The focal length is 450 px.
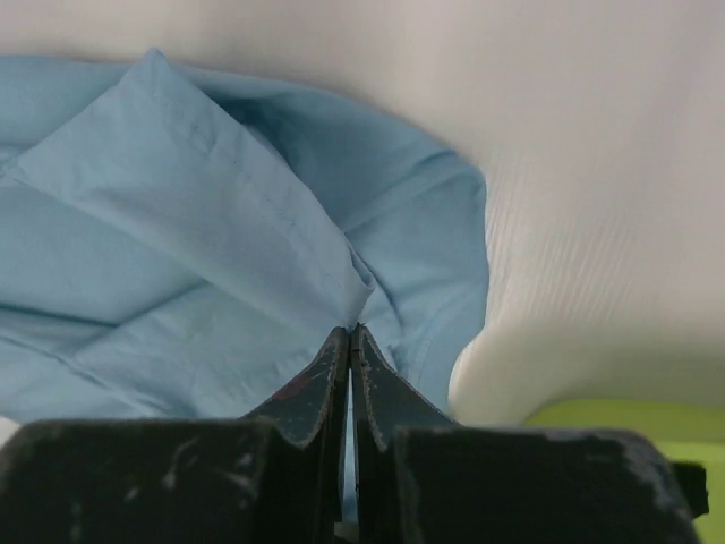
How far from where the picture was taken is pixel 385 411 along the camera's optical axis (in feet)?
0.261

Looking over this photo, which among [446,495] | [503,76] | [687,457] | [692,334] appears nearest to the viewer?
[446,495]

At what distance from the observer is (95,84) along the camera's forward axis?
0.222 meters

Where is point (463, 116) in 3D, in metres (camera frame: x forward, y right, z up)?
(0.232, 0.053, 0.084)

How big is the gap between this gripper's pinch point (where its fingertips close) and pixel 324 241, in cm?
8.7

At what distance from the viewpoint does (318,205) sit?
0.730 feet

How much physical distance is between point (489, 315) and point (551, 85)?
5.06 inches

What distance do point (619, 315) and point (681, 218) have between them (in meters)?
0.063

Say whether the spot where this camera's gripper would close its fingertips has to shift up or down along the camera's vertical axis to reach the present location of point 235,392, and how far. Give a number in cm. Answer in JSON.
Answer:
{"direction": "down", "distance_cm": 5.3}

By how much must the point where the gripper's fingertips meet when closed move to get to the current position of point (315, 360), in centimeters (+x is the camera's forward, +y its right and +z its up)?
(-3.8, -0.8, -0.1)

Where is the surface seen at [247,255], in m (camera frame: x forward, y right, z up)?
(0.230, -0.059, 0.010)

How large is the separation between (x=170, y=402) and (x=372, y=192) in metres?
0.183

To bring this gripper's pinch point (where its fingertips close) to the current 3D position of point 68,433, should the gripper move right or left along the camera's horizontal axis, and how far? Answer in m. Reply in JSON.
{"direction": "left", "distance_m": 0.018}

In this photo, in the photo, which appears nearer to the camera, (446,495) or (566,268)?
(446,495)

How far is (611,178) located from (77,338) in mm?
326

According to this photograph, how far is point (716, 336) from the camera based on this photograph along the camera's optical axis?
10.17 inches

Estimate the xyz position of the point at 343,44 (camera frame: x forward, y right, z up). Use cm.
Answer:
(22.7, -1.0, 11.9)

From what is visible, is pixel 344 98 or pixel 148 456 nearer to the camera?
pixel 148 456

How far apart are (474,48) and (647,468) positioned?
233 millimetres

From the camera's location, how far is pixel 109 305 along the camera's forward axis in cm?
26.7

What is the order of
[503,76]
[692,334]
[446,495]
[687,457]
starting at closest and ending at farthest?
[446,495], [687,457], [503,76], [692,334]

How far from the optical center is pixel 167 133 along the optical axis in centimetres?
21.6

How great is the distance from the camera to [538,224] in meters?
0.246

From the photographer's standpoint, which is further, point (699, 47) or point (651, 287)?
point (651, 287)

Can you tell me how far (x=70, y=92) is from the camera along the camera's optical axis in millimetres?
224

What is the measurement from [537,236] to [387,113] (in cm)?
10.7

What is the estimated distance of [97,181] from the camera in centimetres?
22.7
